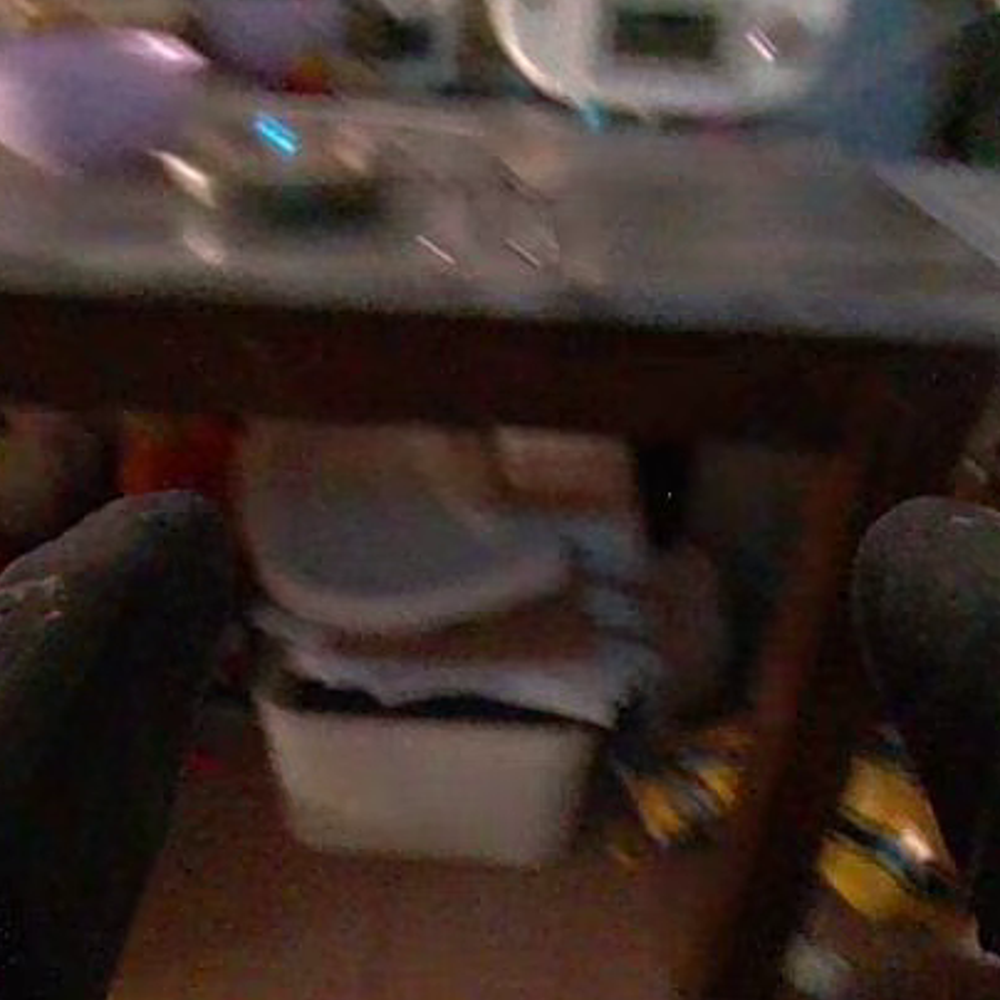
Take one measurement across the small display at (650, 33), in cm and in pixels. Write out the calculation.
True size ≈ 8.9 cm
Opposite edges: (609, 31), (720, 37)
Size in pixels = √((720 − 609)² + (37 − 31)²) = 111 px
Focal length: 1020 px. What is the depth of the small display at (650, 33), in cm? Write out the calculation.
Distance = focal length × true size / size in pixels = 1020 × 8.9 / 111 = 81.8 cm
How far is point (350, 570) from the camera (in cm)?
93.8
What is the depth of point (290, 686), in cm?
93.6
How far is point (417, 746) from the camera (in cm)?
95.1
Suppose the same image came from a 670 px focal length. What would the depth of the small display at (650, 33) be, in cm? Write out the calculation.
Distance = focal length × true size / size in pixels = 670 × 8.9 / 111 = 53.7 cm
